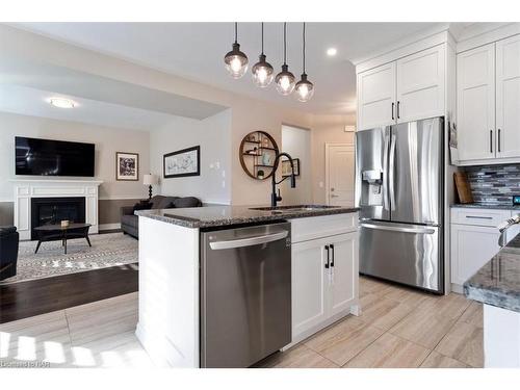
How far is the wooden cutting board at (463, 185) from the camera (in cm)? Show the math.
Opposite edges: (457, 170), (468, 204)
Physical size ≈ 38.8 cm
Size in the image = sqrt((468 - 457)^2 + (204 - 170)^2) = 36 px
Focal length ≈ 260 px
Depth = focal length * physical size / size in the image = 260 * 38.8 / 36 = 280.2 cm
